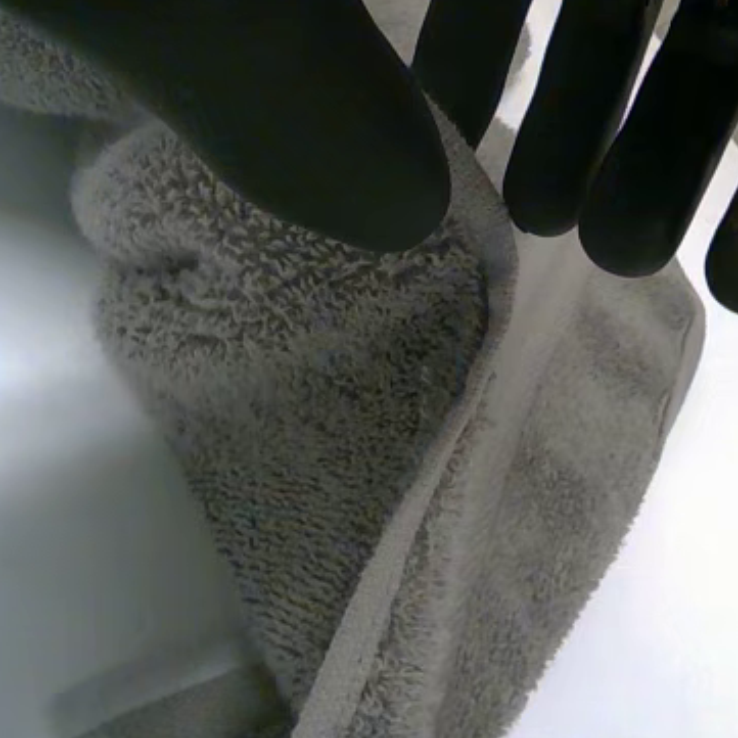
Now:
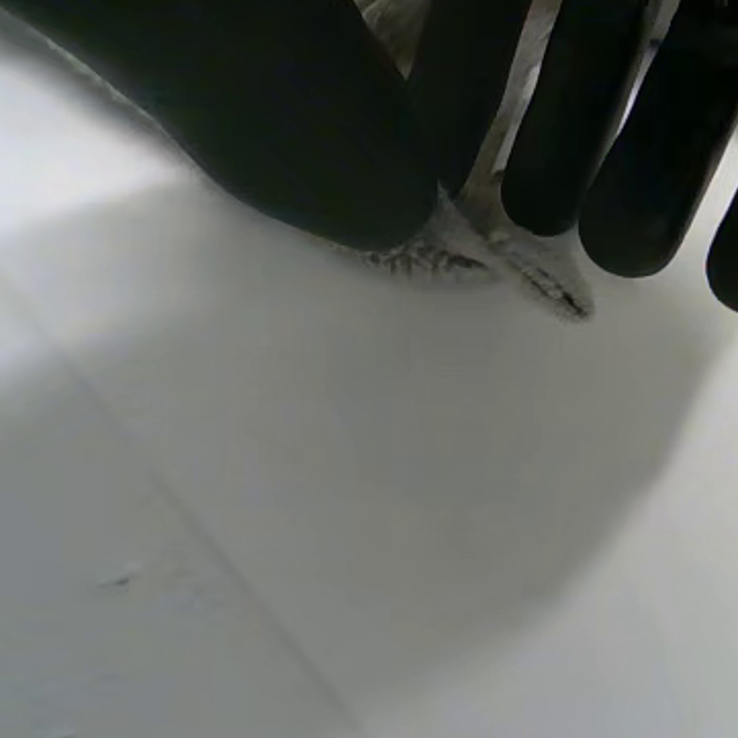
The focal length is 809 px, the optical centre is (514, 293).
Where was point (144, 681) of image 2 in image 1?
out of view
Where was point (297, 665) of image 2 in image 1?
out of view
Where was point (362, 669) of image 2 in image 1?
out of view
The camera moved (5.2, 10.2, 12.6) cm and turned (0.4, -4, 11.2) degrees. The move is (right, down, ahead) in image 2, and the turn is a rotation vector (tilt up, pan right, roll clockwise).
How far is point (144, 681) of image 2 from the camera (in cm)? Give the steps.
Match in image 1: out of view, so can't triangulate
Estimated depth ≈ 8.5 cm
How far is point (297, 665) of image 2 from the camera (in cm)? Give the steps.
Match in image 1: out of view, so can't triangulate
Estimated depth ≈ 9.4 cm
